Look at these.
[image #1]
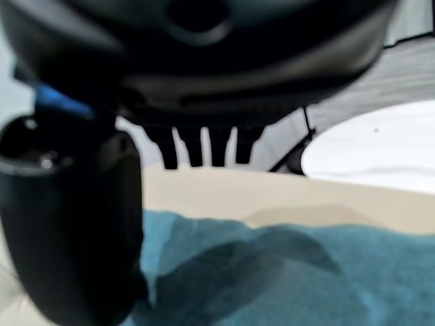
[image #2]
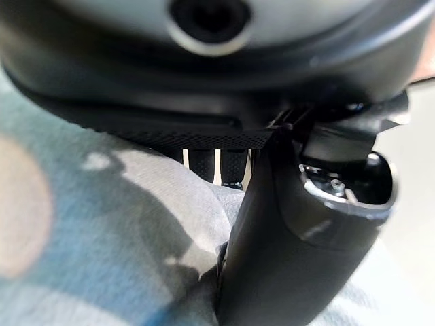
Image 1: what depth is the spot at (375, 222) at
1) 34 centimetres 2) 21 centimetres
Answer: 2
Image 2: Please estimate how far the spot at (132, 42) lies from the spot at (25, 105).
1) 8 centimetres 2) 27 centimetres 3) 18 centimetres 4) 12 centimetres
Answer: 1
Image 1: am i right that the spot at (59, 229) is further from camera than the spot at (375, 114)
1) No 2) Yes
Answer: 1
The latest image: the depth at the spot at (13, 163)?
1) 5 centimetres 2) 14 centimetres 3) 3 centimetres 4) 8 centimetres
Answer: 4
